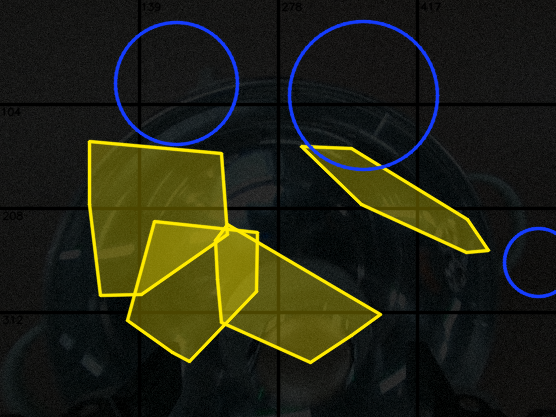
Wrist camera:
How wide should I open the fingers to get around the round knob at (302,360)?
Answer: Close to 4.0cm.
